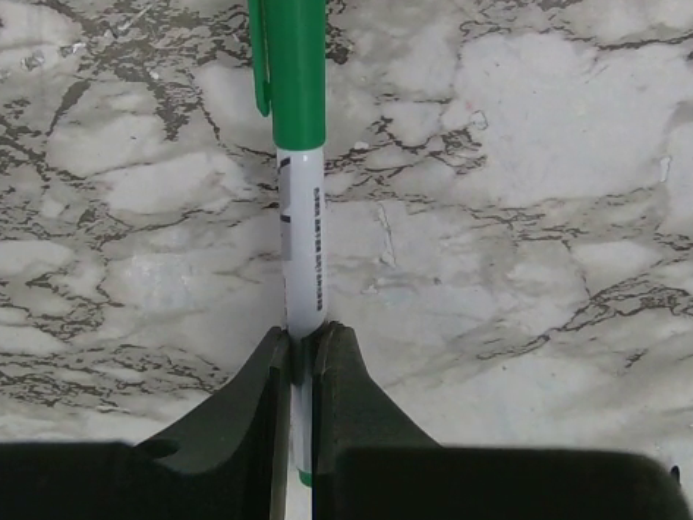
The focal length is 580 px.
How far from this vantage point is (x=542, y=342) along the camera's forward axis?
0.16 m

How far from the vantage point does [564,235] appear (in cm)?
15.2

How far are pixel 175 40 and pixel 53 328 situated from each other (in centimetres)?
7.9

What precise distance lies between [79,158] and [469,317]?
0.349 ft

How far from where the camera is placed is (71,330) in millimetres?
147

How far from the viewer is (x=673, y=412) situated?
17.9 cm

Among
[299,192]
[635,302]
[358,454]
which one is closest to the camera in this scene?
[358,454]

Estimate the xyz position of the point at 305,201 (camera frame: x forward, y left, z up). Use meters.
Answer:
(0.118, 0.008, 0.012)

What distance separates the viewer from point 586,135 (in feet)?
0.47

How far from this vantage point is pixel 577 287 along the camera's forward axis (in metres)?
0.16

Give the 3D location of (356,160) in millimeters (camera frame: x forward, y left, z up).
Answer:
(139, -2, 24)

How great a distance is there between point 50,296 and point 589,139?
14.1 centimetres

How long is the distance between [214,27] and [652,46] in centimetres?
10.2

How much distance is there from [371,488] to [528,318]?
0.450 feet

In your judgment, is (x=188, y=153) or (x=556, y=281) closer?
(x=188, y=153)

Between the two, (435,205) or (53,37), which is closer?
(53,37)

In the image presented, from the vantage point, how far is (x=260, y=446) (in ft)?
0.24

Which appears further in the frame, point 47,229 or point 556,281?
point 556,281

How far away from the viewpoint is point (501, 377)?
0.547 feet

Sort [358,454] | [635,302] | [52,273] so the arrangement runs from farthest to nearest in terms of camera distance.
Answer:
[635,302] → [52,273] → [358,454]

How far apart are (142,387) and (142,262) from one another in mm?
37

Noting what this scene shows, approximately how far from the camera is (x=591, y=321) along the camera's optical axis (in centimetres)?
16.3

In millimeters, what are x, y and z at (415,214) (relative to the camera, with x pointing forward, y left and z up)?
(146, -17, 11)
